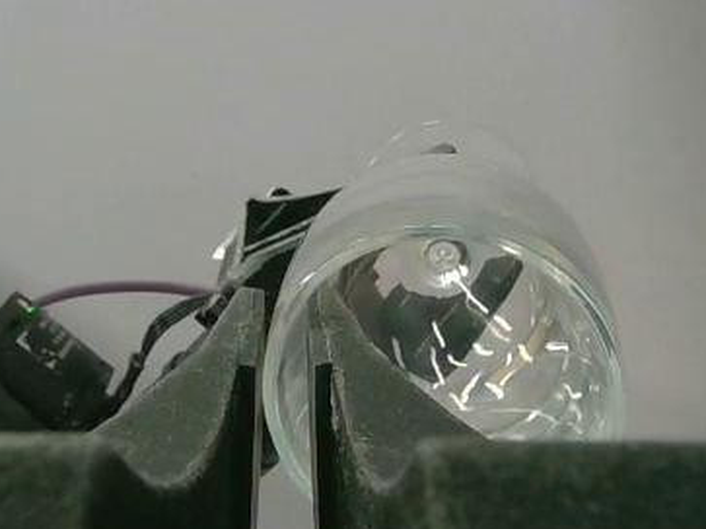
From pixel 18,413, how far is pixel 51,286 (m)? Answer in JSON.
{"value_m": 0.372}

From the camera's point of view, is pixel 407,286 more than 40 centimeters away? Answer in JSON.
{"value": false}

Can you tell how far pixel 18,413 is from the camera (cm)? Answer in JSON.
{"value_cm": 27.3}

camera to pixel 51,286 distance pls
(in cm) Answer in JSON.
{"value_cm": 62.1}

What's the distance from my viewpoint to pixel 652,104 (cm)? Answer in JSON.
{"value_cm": 65.6}

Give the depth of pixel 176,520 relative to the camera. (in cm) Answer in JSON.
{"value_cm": 4.8}

